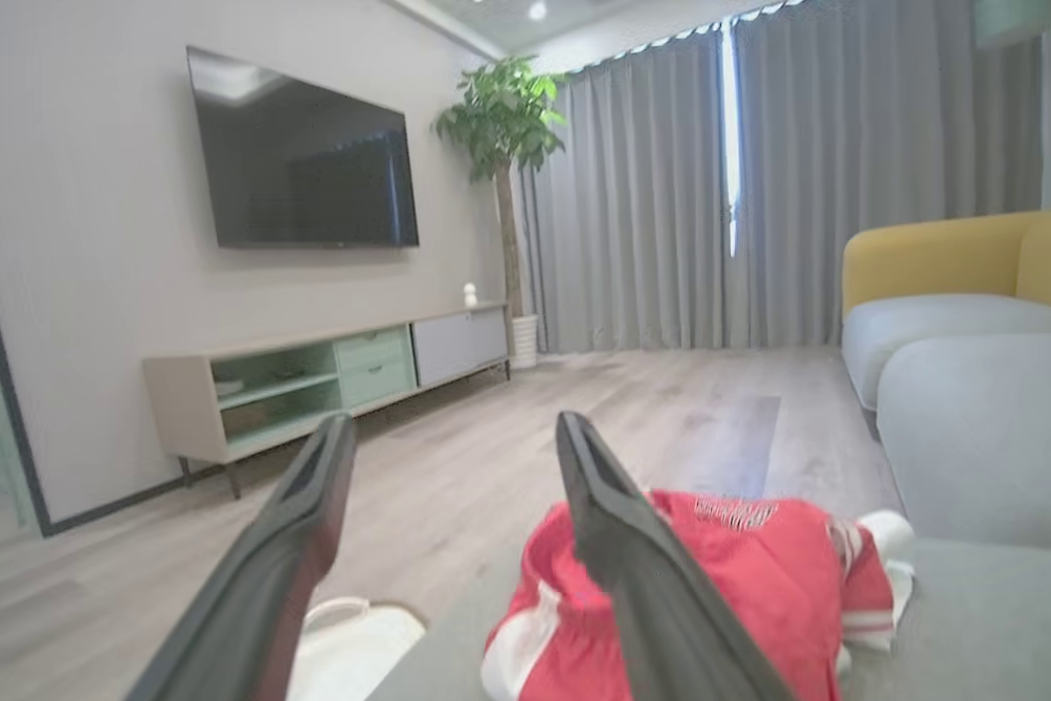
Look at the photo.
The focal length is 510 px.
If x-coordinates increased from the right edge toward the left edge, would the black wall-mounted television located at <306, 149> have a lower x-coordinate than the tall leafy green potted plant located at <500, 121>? No
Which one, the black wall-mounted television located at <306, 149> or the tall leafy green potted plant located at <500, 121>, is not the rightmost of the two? The black wall-mounted television
